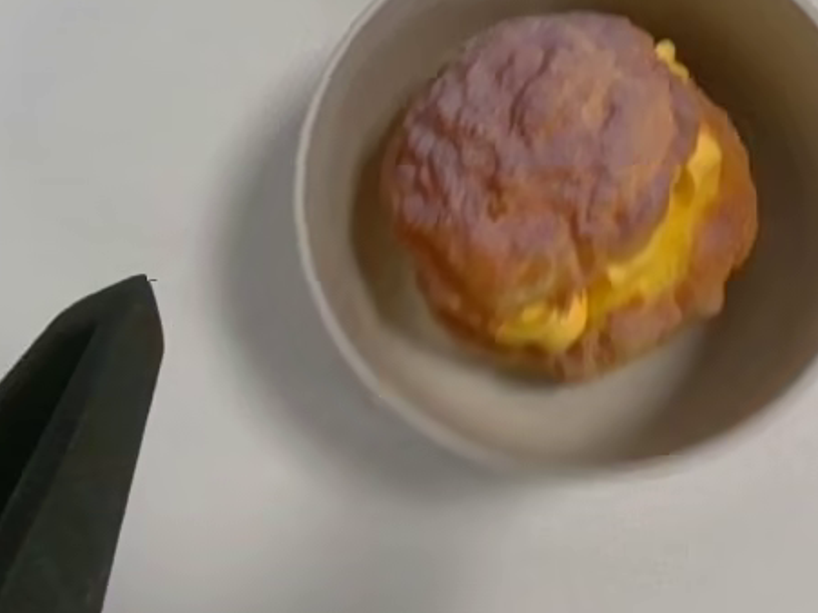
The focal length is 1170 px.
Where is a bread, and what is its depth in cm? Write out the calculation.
Location: (572, 205)
Edges: (487, 29), (647, 349)
Apparent size = sqrt((647 - 487)^2 + (349 - 29)^2) = 358 px
Actual size: about 8.3 cm
Distance from the camera = focal length * actual size / apparent size = 1170 * 8.3 / 358 = 27.1 cm
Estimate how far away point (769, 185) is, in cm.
29.4
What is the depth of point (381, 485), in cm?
30.4
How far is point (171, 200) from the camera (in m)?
0.33
